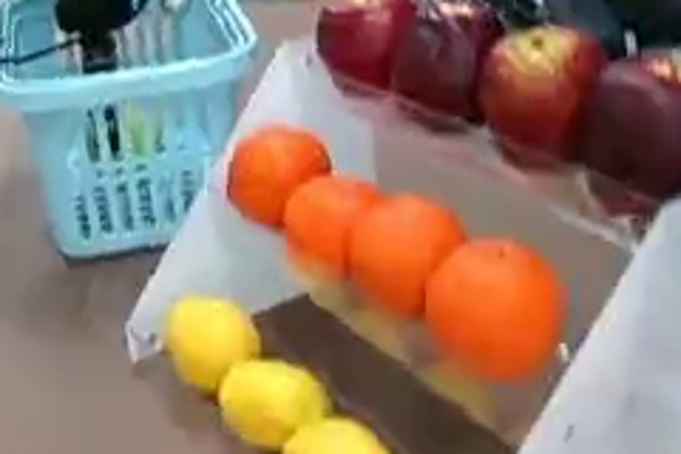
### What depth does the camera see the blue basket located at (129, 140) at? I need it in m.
0.932 m

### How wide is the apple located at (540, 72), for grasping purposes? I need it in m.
0.065 m

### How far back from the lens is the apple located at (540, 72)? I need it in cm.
61.0 cm

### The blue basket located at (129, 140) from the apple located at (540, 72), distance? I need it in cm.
40.7 cm

